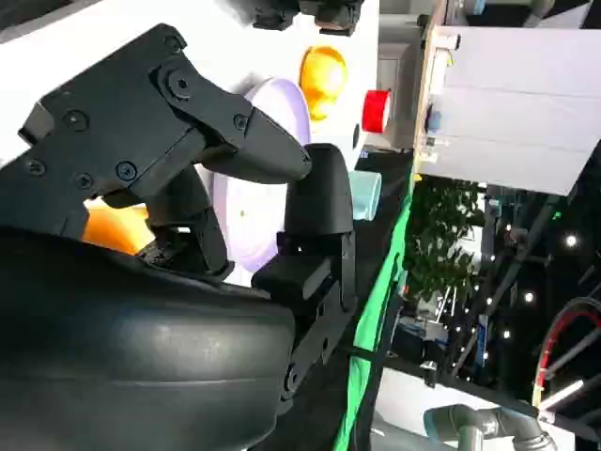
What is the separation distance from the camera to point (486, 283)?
475.8 centimetres

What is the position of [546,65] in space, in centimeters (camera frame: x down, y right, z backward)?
(-94.6, 141.4, -209.9)

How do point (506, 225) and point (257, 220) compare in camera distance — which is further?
point (506, 225)

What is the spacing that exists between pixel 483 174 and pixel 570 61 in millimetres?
834

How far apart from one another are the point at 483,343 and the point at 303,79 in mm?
5304

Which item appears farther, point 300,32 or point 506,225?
point 506,225

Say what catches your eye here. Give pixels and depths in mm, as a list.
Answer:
- plate (239, 211): 365 mm

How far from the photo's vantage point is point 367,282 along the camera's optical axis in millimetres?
1016

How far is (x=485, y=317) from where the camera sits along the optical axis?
189.31 inches

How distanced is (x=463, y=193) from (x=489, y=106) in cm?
163.5

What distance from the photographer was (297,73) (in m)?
0.439

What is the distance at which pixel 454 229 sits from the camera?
3989 millimetres

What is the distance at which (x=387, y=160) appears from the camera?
3.864ft

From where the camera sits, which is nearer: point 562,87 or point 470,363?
point 562,87

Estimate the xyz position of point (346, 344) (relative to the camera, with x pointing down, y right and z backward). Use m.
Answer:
(0.296, 0.116, -0.942)

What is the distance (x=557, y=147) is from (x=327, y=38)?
247.8cm

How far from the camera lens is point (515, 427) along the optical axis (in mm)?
1521

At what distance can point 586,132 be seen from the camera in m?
2.244
